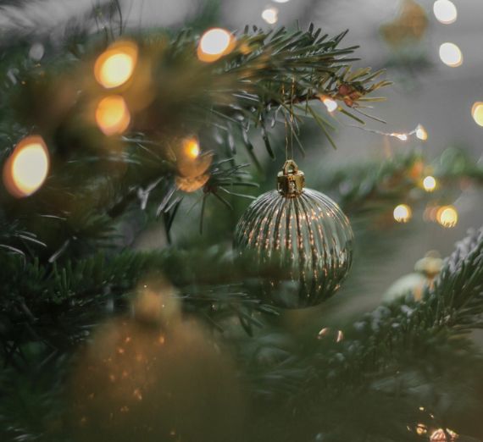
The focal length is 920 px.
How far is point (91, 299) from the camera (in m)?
0.38
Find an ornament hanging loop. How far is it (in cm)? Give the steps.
Location: (291, 179)
Edge pixels: (290, 197), (291, 159)
Apparent size = √((291 − 290)² + (197 − 159)²) = 38 px
Actual size ≈ 1.9 cm
Distance from the camera = focal length × actual size / apparent size = 920 × 1.9 / 38 = 46.0 cm
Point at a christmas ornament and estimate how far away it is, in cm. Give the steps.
Location: (155, 379)
Edge pixels: (72, 372), (238, 386)
Apparent size = √((238 − 72)² + (386 − 372)²) = 167 px
Actual size ≈ 6.9 cm
Distance from the camera = focal length × actual size / apparent size = 920 × 6.9 / 167 = 38.0 cm
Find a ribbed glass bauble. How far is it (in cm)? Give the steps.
Location: (297, 241)
Edge pixels: (278, 177), (319, 302)
Apparent size = √((319 − 278)² + (302 − 177)²) = 132 px
Actual size ≈ 6.2 cm
Distance from the camera = focal length × actual size / apparent size = 920 × 6.2 / 132 = 43.2 cm
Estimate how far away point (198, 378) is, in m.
0.38
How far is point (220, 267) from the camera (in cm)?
36.0
